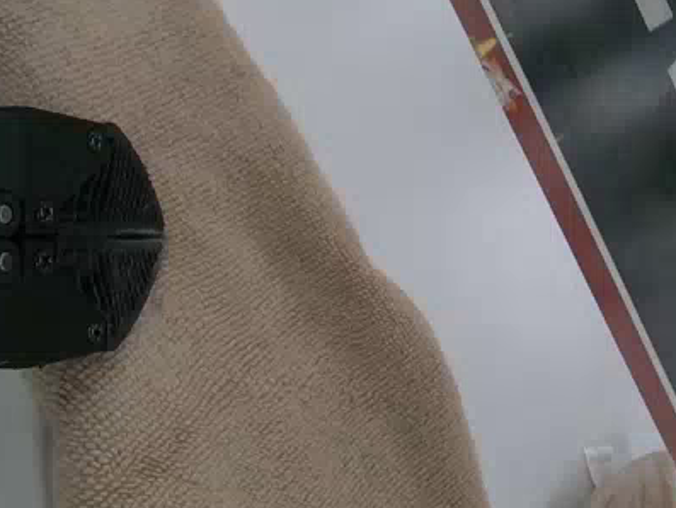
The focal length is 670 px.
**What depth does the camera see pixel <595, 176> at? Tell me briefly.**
The picture puts pixel <595, 176> at a depth of 321.3 cm.

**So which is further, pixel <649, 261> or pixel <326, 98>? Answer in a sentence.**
Between pixel <649, 261> and pixel <326, 98>, the greater distance from the camera belongs to pixel <649, 261>.

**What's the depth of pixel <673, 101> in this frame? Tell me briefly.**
The distance between the lens and pixel <673, 101> is 549.7 cm.

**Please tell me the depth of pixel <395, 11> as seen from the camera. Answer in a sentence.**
The estimated depth of pixel <395, 11> from the camera is 38.9 cm.

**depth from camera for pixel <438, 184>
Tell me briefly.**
The range from the camera to pixel <438, 184> is 36.2 cm.

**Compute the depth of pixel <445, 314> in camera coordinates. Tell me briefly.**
The depth of pixel <445, 314> is 33.0 cm.

